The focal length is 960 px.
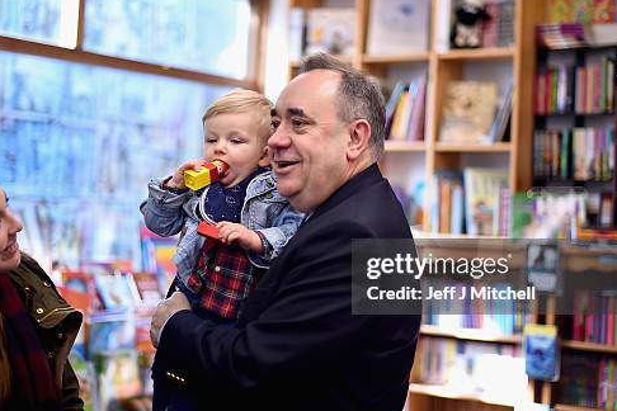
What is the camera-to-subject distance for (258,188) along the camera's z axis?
232 cm

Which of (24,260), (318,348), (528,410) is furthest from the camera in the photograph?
(528,410)

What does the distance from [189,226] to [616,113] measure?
303 centimetres

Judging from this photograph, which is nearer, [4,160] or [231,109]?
[231,109]

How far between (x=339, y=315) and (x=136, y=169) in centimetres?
359

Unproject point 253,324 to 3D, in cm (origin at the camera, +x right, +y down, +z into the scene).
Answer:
(-11, 23, 186)

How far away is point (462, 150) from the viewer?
16.6 ft

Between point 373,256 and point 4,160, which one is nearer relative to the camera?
point 373,256

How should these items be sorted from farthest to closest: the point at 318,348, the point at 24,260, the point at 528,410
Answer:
the point at 528,410 > the point at 24,260 > the point at 318,348

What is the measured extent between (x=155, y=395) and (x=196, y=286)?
29 centimetres

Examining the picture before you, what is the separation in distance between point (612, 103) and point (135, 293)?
8.65ft

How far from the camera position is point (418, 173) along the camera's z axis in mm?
5443

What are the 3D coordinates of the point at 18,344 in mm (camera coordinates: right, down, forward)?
(-608, 291, 1996)

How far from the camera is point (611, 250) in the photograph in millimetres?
4446

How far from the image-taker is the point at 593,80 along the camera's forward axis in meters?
4.88

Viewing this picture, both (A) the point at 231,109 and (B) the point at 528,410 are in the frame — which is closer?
(A) the point at 231,109

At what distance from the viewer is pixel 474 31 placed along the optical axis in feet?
16.7

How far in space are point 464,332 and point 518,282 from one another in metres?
0.50

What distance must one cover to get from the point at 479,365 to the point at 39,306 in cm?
319

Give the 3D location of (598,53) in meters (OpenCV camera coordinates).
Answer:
(1.49, -0.78, 4.95)

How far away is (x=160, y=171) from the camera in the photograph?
5.40 m

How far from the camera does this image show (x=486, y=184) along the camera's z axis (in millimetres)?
5046

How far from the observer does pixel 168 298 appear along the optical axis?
2.20 m
